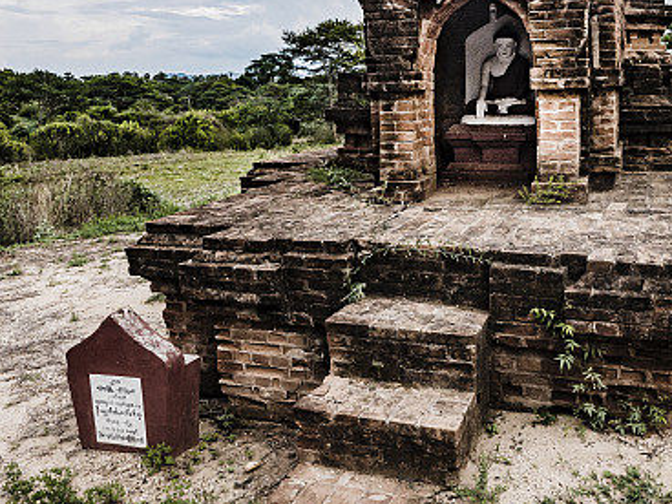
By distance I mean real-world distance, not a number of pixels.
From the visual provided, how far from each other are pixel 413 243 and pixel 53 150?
25.4m

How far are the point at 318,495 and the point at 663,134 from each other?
546cm

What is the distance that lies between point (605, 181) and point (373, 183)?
2.39 m

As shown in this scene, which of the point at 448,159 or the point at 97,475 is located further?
the point at 448,159

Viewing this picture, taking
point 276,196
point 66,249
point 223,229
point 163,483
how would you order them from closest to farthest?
1. point 163,483
2. point 223,229
3. point 276,196
4. point 66,249

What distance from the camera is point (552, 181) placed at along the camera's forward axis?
5316mm

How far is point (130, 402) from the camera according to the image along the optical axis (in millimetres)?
4302

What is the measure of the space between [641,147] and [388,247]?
4051mm

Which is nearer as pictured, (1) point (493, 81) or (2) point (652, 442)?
(2) point (652, 442)

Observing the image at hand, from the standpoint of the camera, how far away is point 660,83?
239 inches

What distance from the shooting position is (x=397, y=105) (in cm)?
550

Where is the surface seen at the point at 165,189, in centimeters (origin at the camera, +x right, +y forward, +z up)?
(-432, 1646, 182)

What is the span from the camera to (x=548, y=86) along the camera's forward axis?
5160 mm

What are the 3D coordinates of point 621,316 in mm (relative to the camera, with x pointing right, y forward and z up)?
(1741, 3479, -377)

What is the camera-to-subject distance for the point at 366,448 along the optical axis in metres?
3.50

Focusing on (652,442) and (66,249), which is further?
(66,249)

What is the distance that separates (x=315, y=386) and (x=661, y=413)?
2.31m

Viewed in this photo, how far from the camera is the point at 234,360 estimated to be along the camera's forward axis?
476cm

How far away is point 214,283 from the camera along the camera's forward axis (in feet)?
15.2

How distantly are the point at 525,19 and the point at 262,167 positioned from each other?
3.80m

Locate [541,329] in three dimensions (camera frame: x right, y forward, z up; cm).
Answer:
(133, 375, -47)

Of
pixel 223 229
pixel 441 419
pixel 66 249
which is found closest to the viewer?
pixel 441 419

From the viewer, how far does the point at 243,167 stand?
20.7 meters
